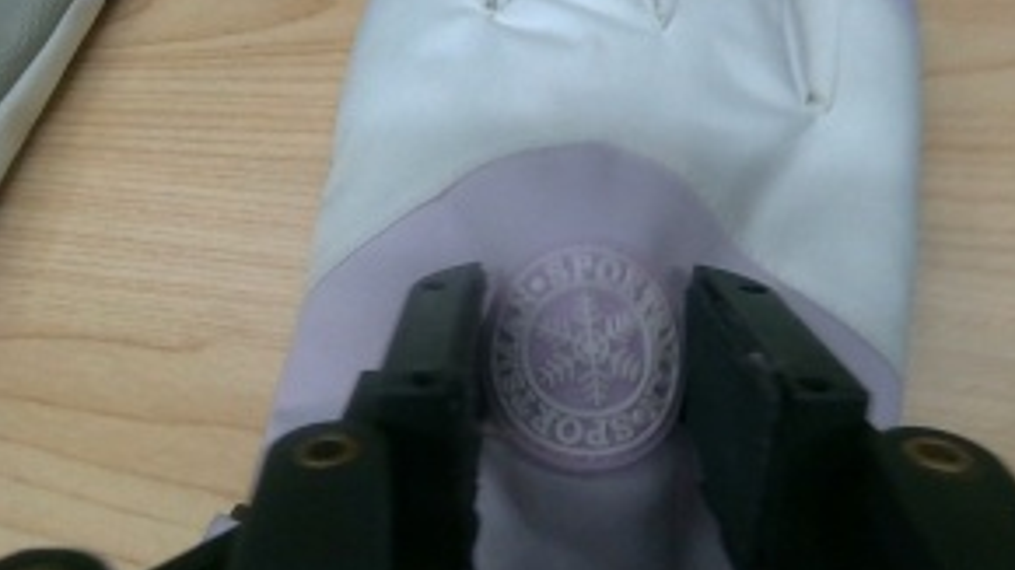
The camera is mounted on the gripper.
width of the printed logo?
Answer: 2.4 cm
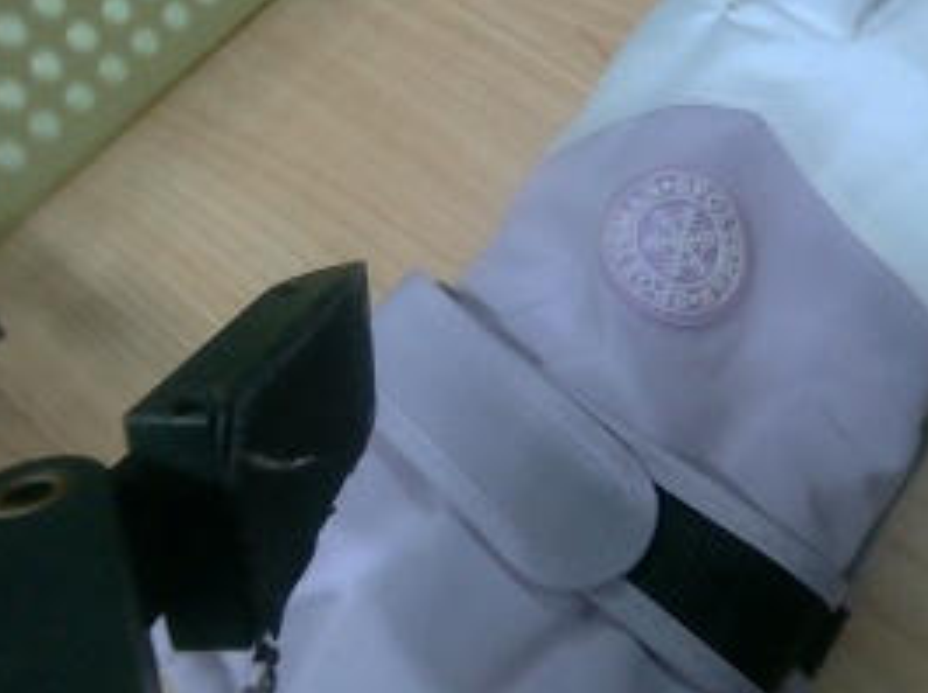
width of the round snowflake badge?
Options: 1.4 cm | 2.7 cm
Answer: 2.7 cm
